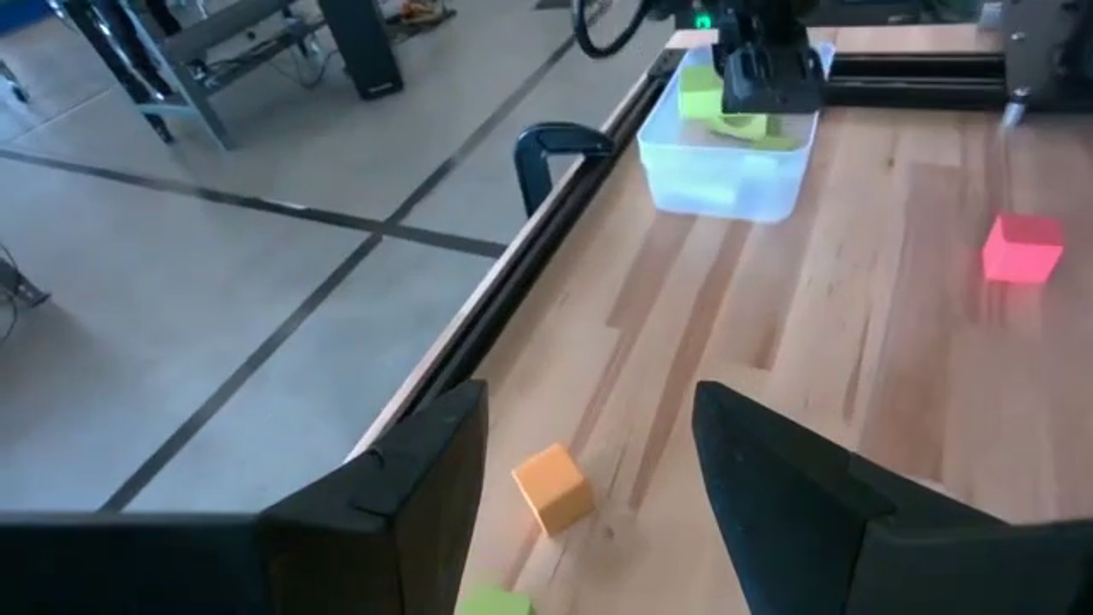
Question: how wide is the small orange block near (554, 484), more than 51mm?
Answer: No.

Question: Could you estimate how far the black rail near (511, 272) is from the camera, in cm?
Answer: 43.5

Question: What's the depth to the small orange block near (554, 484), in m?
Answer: 0.281

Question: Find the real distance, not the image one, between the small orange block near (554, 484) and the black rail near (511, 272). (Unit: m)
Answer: 0.197

